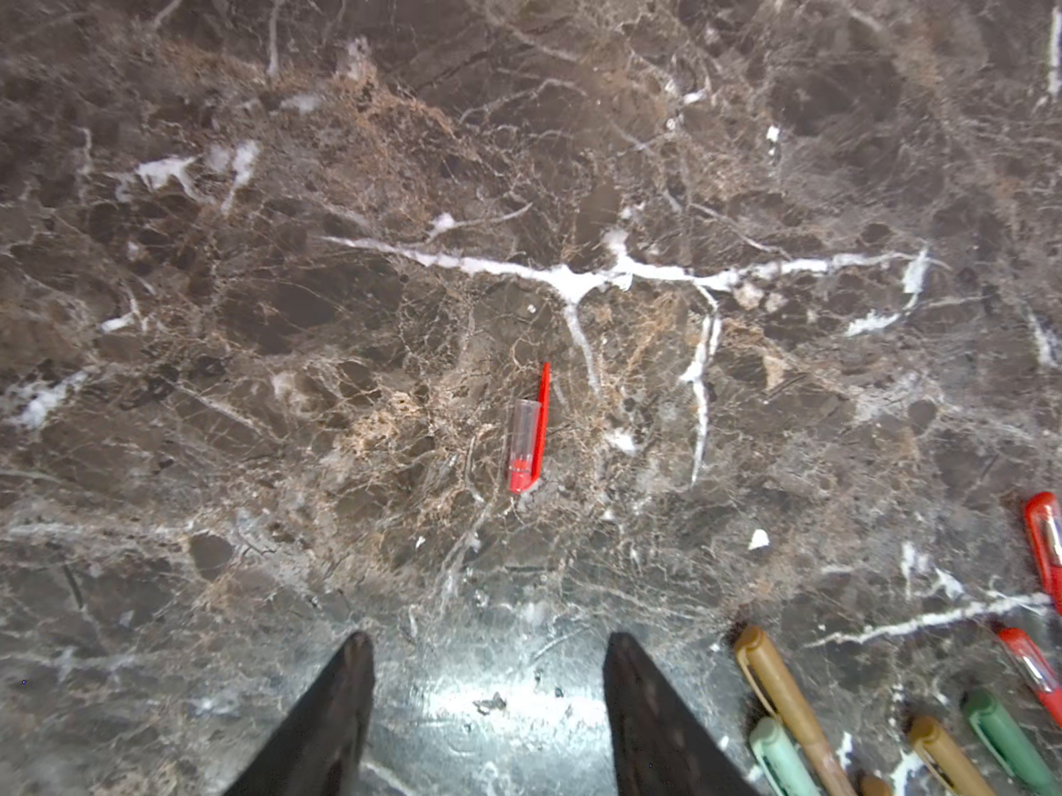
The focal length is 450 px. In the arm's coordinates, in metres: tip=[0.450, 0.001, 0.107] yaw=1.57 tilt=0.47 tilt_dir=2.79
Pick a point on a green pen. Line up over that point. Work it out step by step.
Green pen: at (988, 717)
Spot straight below the gripper: (452, 521)
Gap right in the image: about 0.267 m
Gap up in the image: about -0.105 m
Image right, in the arm's axes = (cos(yaw), sin(yaw)) = (cos(1.57), sin(1.57)) = (0.001, 1.000)
Image up, in the arm's axes = (-sin(yaw), cos(yaw)) = (-1.000, 0.001)
Move = gap right * image right + gap up * image up = 0.267 * (0.001, 1.000) + (-0.105) * (-1.000, 0.001) = (0.105, 0.267) m
Goal = tip + move = (0.450, 0.001) + (0.105, 0.267) = (0.555, 0.268) m
Distance to move = sqrt(0.105^2 + 0.267^2) = 0.287 m
Lined up already (within 0.02 m)? 0.287 >= 0.02, so no
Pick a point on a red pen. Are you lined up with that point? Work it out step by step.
Red pen: at (1020, 653)
Spot straight below the gripper: (452, 521)
Gap right in the image: about 0.290 m
Gap up in the image: about -0.078 m
Image right, in the arm's axes = (cos(yaw), sin(yaw)) = (cos(1.57), sin(1.57)) = (0.001, 1.000)
Image up, in the arm's axes = (-sin(yaw), cos(yaw)) = (-1.000, 0.001)
Move = gap right * image right + gap up * image up = 0.290 * (0.001, 1.000) + (-0.078) * (-1.000, 0.001) = (0.078, 0.290) m
Goal = tip + move = (0.450, 0.001) + (0.078, 0.290) = (0.528, 0.291) m
Distance to move = sqrt(0.078^2 + 0.290^2) = 0.300 m
Lined up (within 0.02 m)? 0.300 >= 0.02, so no
